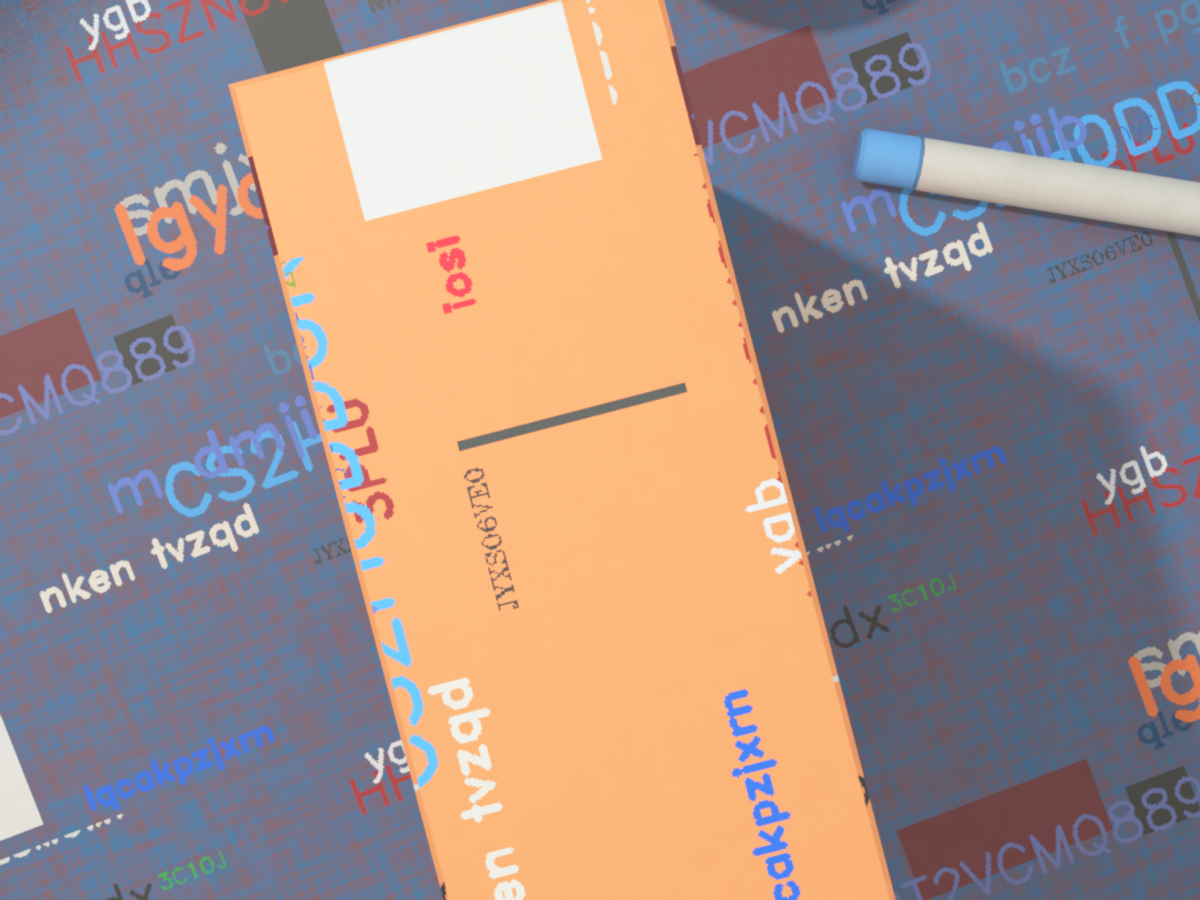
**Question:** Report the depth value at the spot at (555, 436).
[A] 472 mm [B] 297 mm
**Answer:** B

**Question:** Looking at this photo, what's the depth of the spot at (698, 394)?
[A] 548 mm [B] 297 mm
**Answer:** B

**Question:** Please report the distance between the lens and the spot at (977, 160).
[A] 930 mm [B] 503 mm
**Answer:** B

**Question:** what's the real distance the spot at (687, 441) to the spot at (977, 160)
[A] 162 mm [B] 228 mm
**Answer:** B

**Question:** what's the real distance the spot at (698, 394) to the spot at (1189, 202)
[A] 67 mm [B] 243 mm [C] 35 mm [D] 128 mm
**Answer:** B

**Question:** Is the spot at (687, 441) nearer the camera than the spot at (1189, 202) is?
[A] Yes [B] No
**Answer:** A

